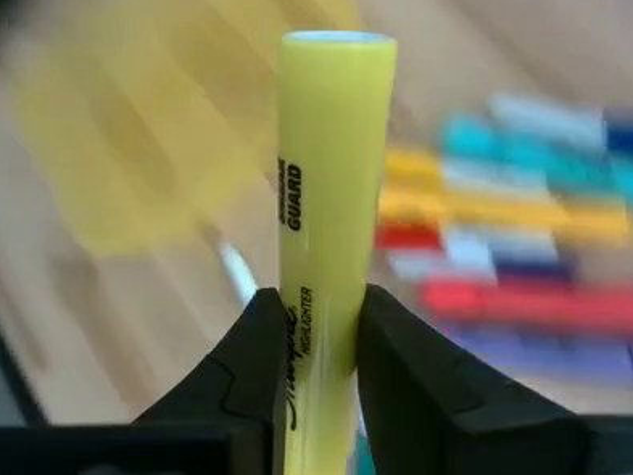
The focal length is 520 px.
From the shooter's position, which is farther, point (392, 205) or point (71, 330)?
point (71, 330)

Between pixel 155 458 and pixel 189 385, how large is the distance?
3.1 centimetres

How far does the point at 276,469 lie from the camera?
0.065 meters

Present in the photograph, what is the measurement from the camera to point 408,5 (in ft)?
0.942

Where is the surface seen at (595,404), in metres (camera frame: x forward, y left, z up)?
(0.252, -0.128, -0.077)

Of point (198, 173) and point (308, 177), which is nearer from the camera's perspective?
point (308, 177)

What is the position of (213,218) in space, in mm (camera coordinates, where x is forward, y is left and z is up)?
(319, 64, 12)

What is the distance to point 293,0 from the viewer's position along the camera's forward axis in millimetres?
308

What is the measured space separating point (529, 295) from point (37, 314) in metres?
0.318

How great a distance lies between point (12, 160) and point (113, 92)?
0.103 meters

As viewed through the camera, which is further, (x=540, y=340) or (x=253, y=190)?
(x=253, y=190)

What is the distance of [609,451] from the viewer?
38mm

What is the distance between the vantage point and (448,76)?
0.279 m

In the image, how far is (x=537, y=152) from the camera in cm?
25.7

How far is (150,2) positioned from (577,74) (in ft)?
0.862

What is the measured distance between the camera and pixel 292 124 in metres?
0.079

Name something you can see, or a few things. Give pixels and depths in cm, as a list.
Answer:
- yellow marker (322, 216): 8.4 cm

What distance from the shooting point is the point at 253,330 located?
0.271ft
